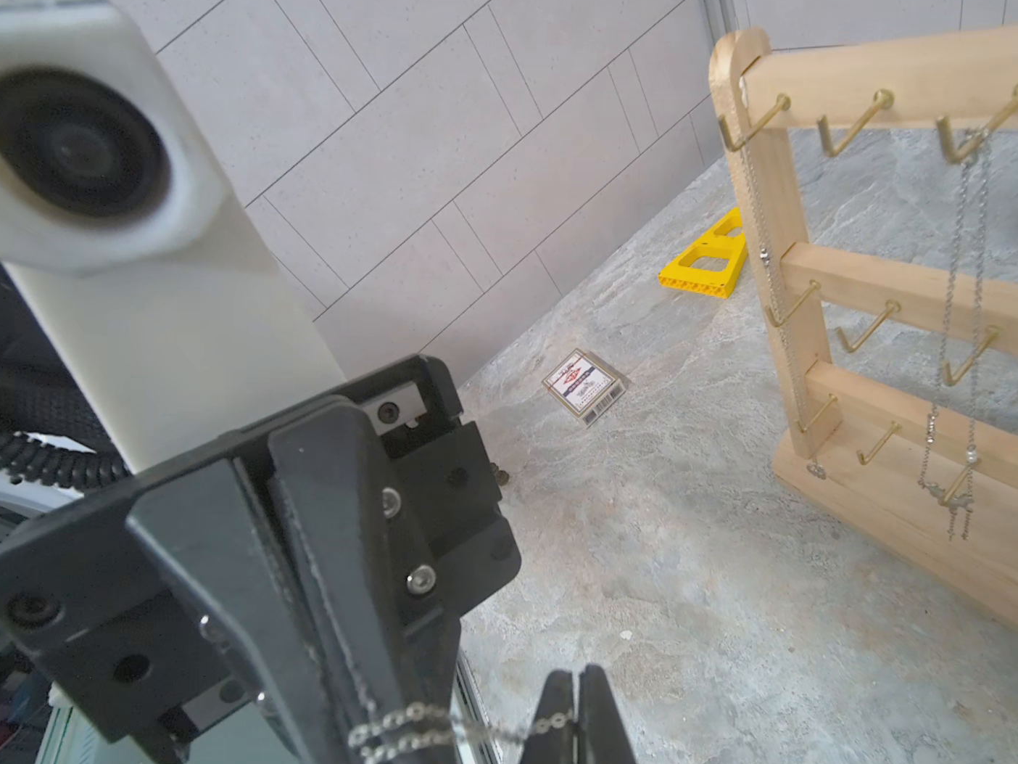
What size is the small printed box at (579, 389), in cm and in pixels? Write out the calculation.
Real size ≈ 6.2 cm
Endpoints: (564, 405), (605, 364)
Size in pixels = √((605 − 564)² + (405 − 364)²) = 58 px
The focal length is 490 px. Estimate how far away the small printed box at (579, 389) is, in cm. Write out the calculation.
Distance from the camera = focal length × real size / size in pixels = 490 × 6.2 / 58 = 52.4 cm
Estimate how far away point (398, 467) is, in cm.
14.0
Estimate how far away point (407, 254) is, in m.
0.67
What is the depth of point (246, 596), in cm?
8.2
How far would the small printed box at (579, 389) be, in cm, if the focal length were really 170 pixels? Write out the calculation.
Distance from the camera = focal length × real size / size in pixels = 170 × 6.2 / 58 = 18.2 cm
